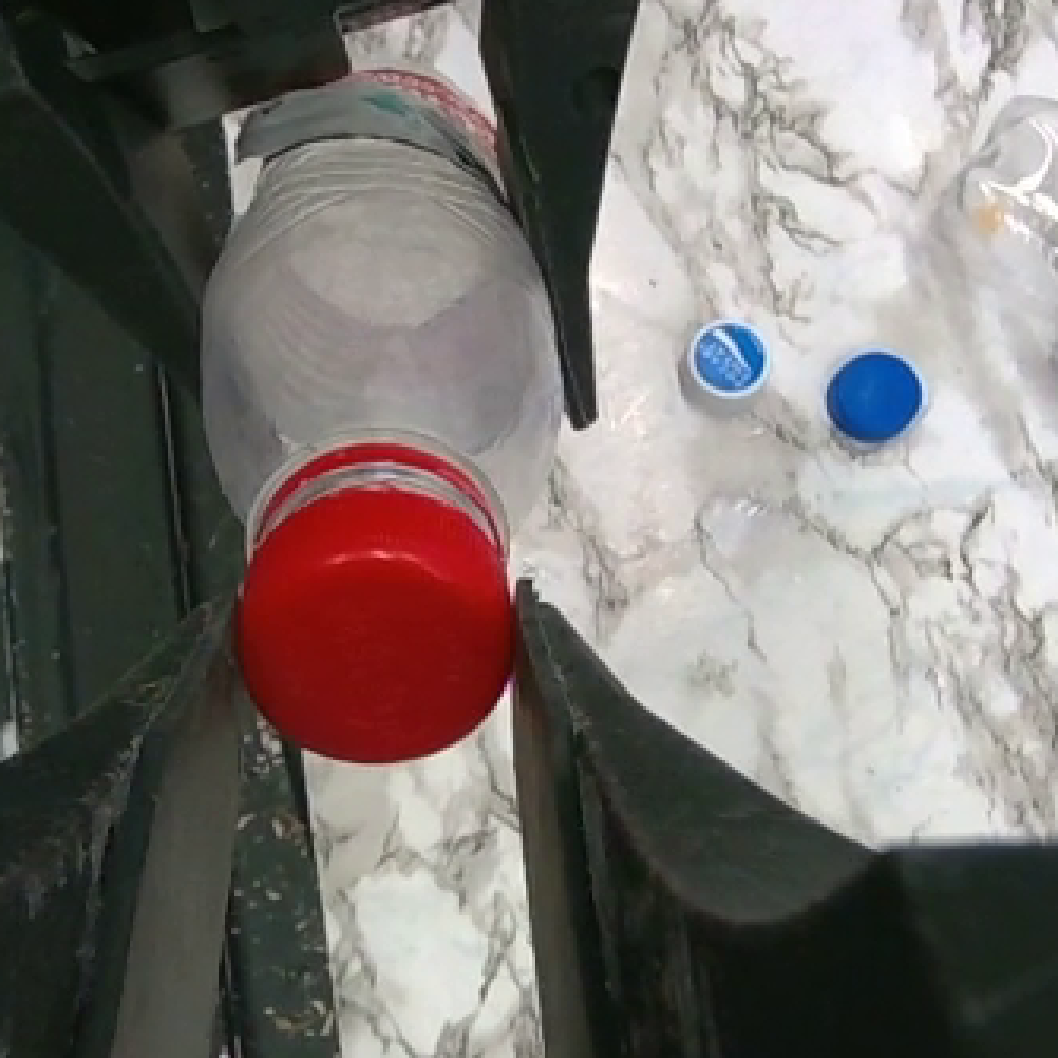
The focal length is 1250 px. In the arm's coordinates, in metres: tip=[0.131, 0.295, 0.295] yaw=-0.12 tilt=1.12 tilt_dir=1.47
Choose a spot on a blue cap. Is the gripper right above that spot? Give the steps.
Blue cap: at (875, 400)
Going straight down, the gripper lands at: (378, 627)
Gap right in the picture ≈ 0.149 m
Gap up in the picture ≈ 0.107 m
Picture right, in the arm's axes = (cos(yaw), sin(yaw)) = (cos(-0.12), sin(-0.12)) = (0.993, -0.120)
Picture up, in the arm's axes = (-sin(yaw), cos(yaw)) = (0.120, 0.993)
Move = gap right · picture right + gap up · picture up = 0.149 · (0.993, -0.120) + 0.107 · (0.120, 0.993) = (0.161, 0.088) m
Target = tip + move = (0.131, 0.295) + (0.161, 0.088) = (0.292, 0.383) m
Length of the move = √(0.161² + 0.088²) = 0.183 m
Lined up (within 0.02 m)? 0.183 ≥ 0.02, so no
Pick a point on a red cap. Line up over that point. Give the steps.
Red cap: at (375, 606)
Going straight down, the gripper lands at: (378, 627)
Gap right in the picture ≈ 0.001 m
Gap up in the picture ≈ 0.000 m
Picture right, in the arm's axes = (cos(yaw), sin(yaw)) = (cos(-0.12), sin(-0.12)) = (0.993, -0.120)
Picture up, in the arm's axes = (-sin(yaw), cos(yaw)) = (0.120, 0.993)
Move = gap right · picture right + gap up · picture up = 0.001 · (0.993, -0.120) + 0.000 · (0.120, 0.993) = (0.001, 0.000) m
Target = tip + move = (0.131, 0.295) + (0.001, 0.000) = (0.132, 0.295) m
Length of the move = √(0.001² + 0.000²) = 0.001 m
Lined up before moving (within 0.02 m)? 0.001 < 0.02, so yes
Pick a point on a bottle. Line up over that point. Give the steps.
Bottle: at (381, 378)
Going straight down, the gripper lands at: (378, 627)
Gap right in the picture ≈ 0.000 m
Gap up in the picture ≈ 0.037 m
Picture right, in the arm's axes = (cos(yaw), sin(yaw)) = (cos(-0.12), sin(-0.12)) = (0.993, -0.120)
Picture up, in the arm's axes = (-sin(yaw), cos(yaw)) = (0.120, 0.993)
Move = gap right · picture right + gap up · picture up = 0.000 · (0.993, -0.120) + 0.037 · (0.120, 0.993) = (0.004, 0.037) m
Target = tip + move = (0.131, 0.295) + (0.004, 0.037) = (0.135, 0.332) m
Length of the move = √(0.004² + 0.037²) = 0.037 m
Lined up before moving (within 0.02 m)? 0.037 ≥ 0.02, so no
